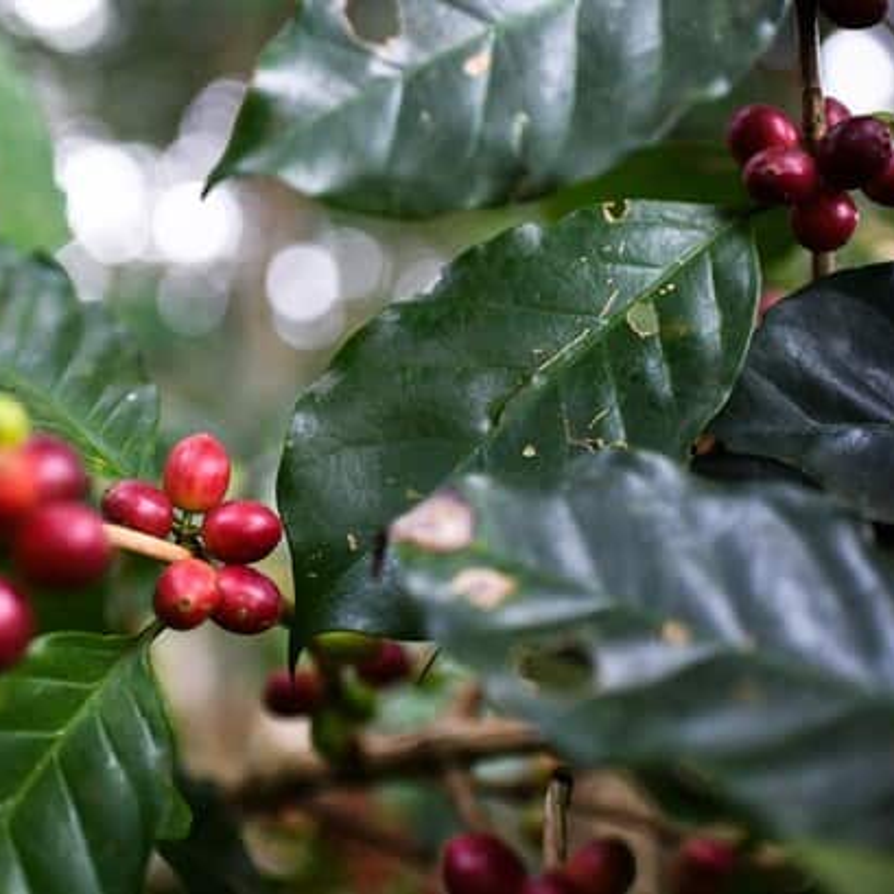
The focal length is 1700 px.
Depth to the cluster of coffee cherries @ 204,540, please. Its depth is about 31.4 centimetres.
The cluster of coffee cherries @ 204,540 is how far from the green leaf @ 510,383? I get 6.4 centimetres.
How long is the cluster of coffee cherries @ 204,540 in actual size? It's 3.5 centimetres long.
